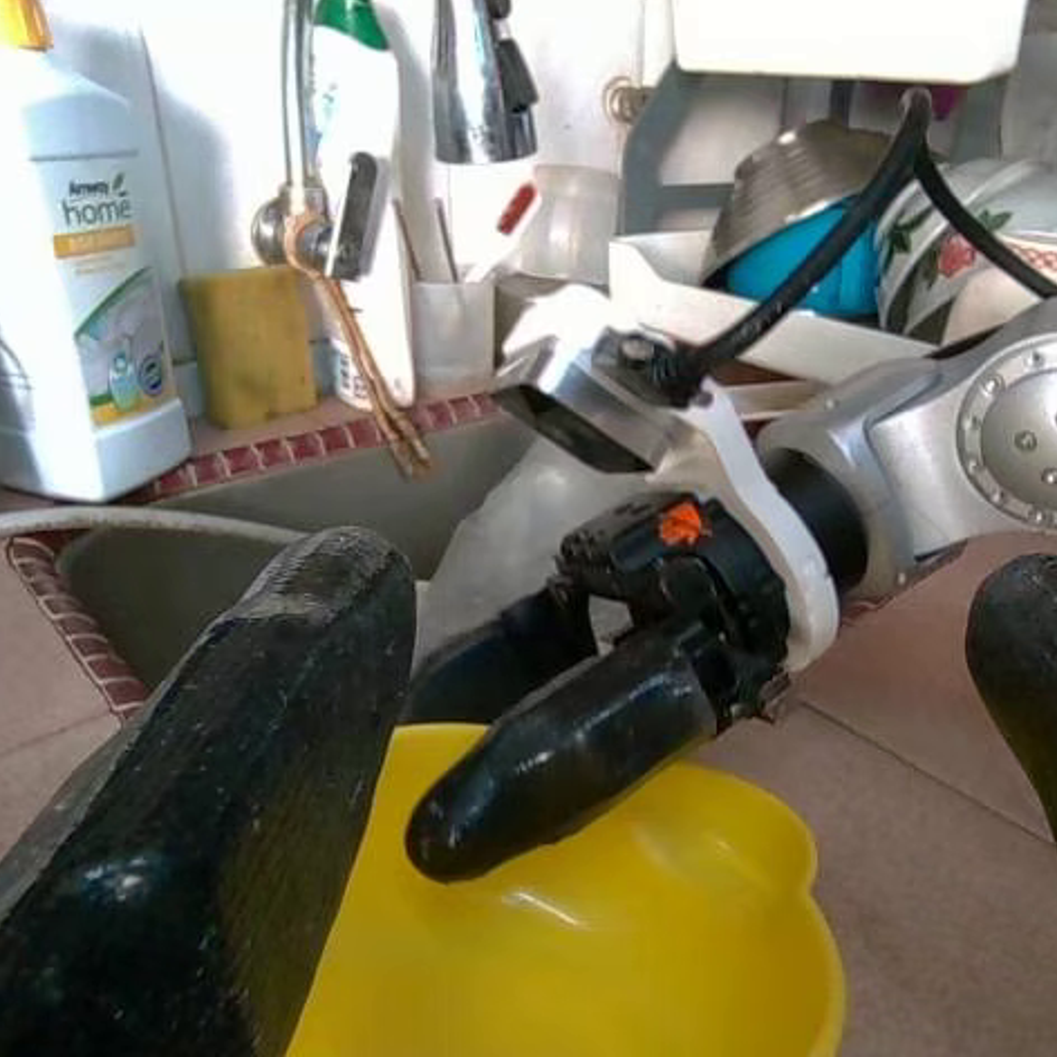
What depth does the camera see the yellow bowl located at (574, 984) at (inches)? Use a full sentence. Relative to the camera, the yellow bowl located at (574, 984) sits at a depth of 7.8 inches.
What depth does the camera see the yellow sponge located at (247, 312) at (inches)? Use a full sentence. Relative to the camera, the yellow sponge located at (247, 312) sits at a depth of 21.3 inches.
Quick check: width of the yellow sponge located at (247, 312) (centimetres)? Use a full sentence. The real width of the yellow sponge located at (247, 312) is roughly 6.6 centimetres.
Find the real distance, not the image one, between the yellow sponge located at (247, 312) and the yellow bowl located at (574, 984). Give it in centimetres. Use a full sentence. The actual distance between the yellow sponge located at (247, 312) and the yellow bowl located at (574, 984) is close to 46.4 centimetres.
